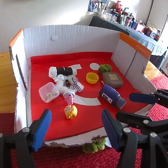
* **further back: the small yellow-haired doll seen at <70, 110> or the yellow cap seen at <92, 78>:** the yellow cap
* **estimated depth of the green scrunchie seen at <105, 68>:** 9.6 inches
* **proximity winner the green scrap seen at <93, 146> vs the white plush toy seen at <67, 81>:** the green scrap
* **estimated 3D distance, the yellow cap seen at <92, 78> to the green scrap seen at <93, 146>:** 6.5 inches
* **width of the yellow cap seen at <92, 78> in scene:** 1.2 inches
